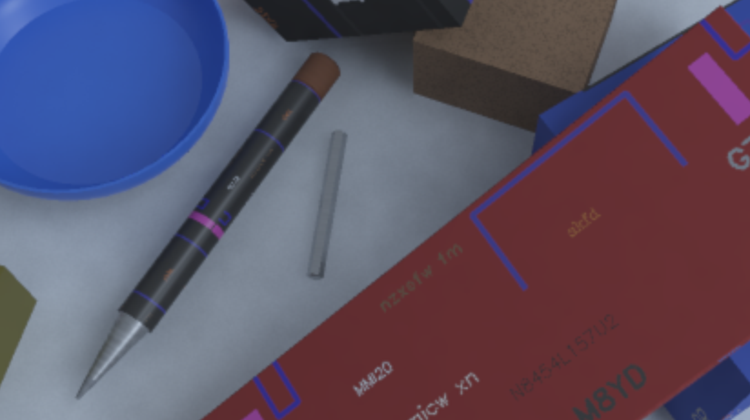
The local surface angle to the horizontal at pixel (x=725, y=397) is 90°.
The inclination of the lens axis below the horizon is 66°.
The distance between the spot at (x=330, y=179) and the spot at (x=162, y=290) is 0.065 metres.
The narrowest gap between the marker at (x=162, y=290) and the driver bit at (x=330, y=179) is 0.009 metres.
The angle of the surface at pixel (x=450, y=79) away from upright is 0°.
